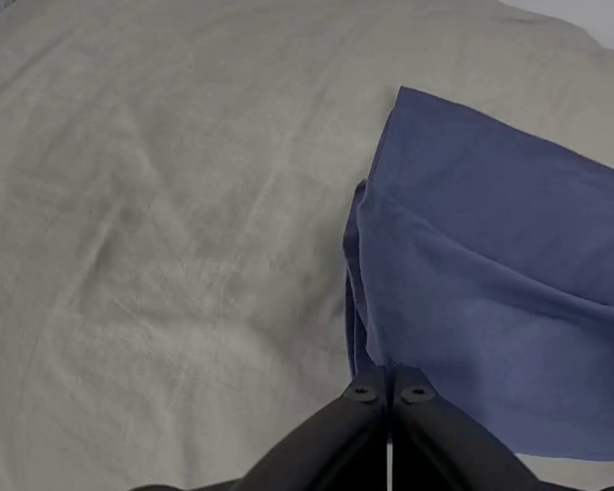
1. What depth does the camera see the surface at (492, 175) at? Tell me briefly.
11.0 inches or so.
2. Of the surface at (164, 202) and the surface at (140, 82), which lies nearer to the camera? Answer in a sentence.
The surface at (164, 202) is closer to the camera.
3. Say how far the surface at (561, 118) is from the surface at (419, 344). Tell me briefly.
~14.9 inches
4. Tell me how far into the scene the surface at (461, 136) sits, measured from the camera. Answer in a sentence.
The surface at (461, 136) sits about 11.9 inches away.
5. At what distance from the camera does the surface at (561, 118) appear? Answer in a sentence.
The camera is 13.7 inches from the surface at (561, 118).
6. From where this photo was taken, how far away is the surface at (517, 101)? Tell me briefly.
Roughly 13.9 inches.
